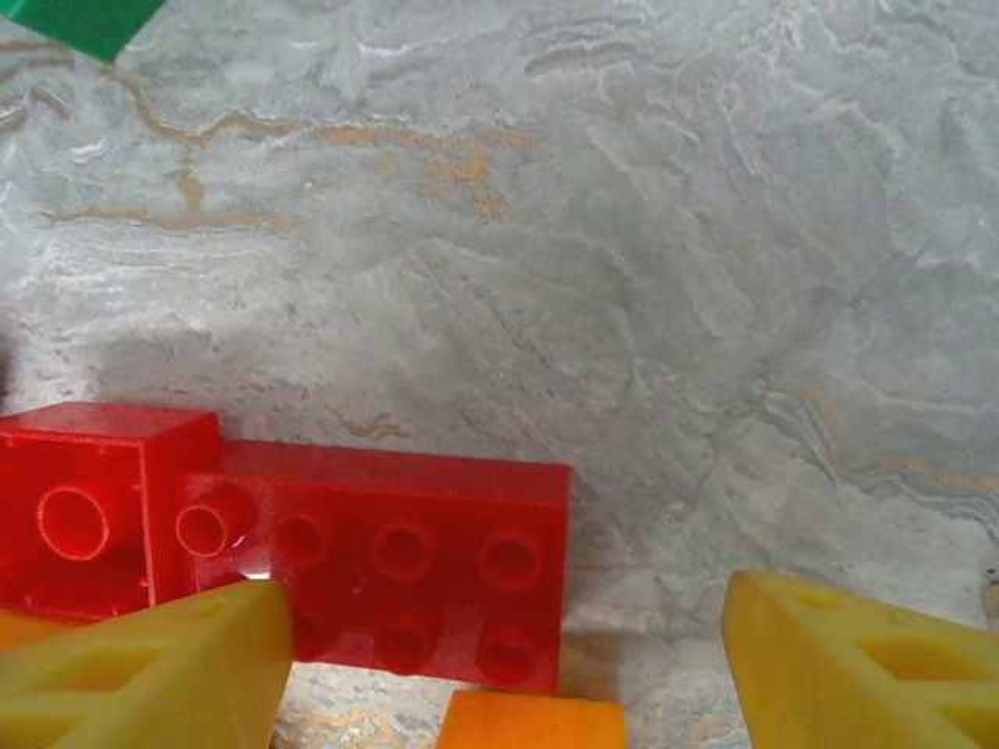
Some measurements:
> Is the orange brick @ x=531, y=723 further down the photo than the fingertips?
Yes.
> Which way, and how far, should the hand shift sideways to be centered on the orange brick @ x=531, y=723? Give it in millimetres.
Just about 4 mm right.
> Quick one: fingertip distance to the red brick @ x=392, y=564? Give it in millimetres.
19 mm, roughly.
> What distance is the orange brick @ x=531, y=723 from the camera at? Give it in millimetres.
Depth: 105 mm.
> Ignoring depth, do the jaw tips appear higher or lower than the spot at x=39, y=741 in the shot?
In the shot, the jaw tips appear higher than the spot at x=39, y=741.
